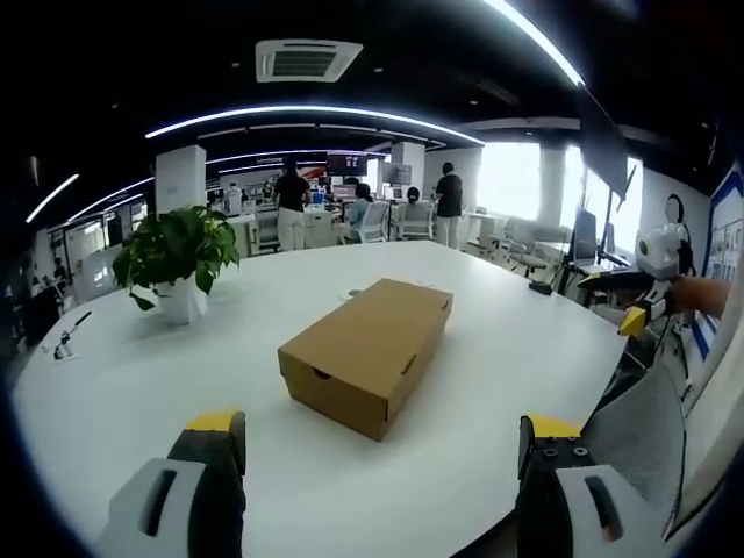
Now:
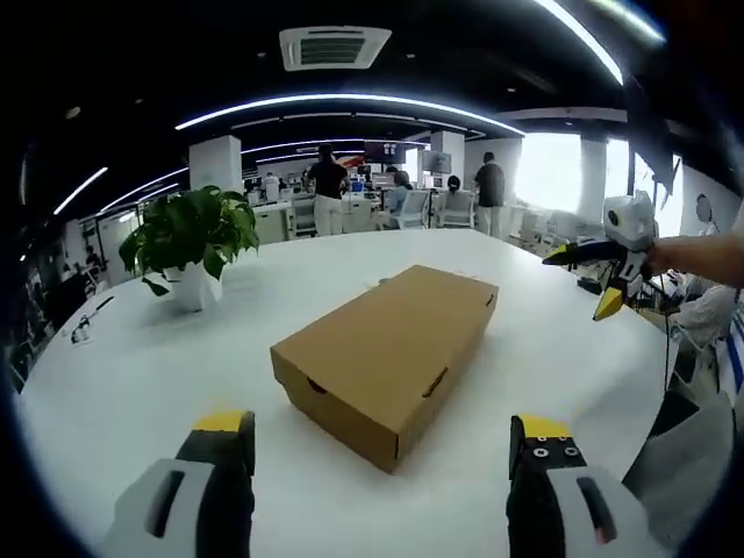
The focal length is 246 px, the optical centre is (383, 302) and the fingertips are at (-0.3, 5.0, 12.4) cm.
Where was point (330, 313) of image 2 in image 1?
[318, 321]
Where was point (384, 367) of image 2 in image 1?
[369, 357]
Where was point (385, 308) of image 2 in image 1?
[362, 316]
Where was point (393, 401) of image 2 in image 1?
[380, 378]
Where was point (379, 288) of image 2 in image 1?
[354, 300]
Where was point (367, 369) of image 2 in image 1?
[358, 358]
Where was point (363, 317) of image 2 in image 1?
[346, 323]
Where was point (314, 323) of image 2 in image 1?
[308, 329]
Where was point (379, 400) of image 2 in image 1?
[370, 378]
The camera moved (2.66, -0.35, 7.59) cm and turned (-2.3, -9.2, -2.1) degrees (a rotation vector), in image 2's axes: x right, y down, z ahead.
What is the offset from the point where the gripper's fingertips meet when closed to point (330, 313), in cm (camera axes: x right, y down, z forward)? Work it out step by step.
In image 1: (318, 321)
Lens distortion: small
Corrected for the turn = (318, 321) rotated by (2.3, 9.2, 2.1) degrees = (359, 309)
Parallax in x = 359 - 330 = 29 px
Pixels from centre = 359 - 383 = -24 px
Depth = (focal length * move right - pixels from centre * move ahead) / parallax = (246 * 2.66 - (-24) * 7.59) / 29 = (654.36 - (-182.16)) / 29 = 836.52 / 29 = 28.8 cm
Right of the camera = (x - centre x) * depth / focal length = (330 - 383) * 28.8 / 246 = -6.2 cm
Down from the camera = (y - centre y) * depth / focal length = (313 - 302) * 28.8 / 246 = 1.3 cm
Offset = (right, down, depth) - fingertips = (-6.2, 1.3, 28.8) - (-0.3, 5.0, 12.4) = (-5.9, -3.7, 16.4) cm
Is that point where the fingertips would close? no
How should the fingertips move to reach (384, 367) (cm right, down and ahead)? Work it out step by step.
In image 1: (369, 357)
Lens distortion: small
Corrected for the turn = (369, 357) rotated by (2.3, 9.2, 2.1) degrees = (407, 347)
Parallax in x = 407 - 384 = 23 px
Pixels from centre = 407 - 383 = 24 px
Depth = (focal length * move right - pixels from centre * move ahead) / parallax = (246 * 2.66 - 24 * 7.59) / 23 = (654.36 - 182.16) / 23 = 472.2 / 23 = 20.5 cm
Right of the camera ~ 0.0 cm
Down from the camera ~ 5.6 cm
Offset = (right, down, depth) - fingertips = (0.0, 5.6, 20.5) - (-0.3, 5.0, 12.4) = (0.3, 0.6, 8.1) cm
Is that point where the fingertips would close? no
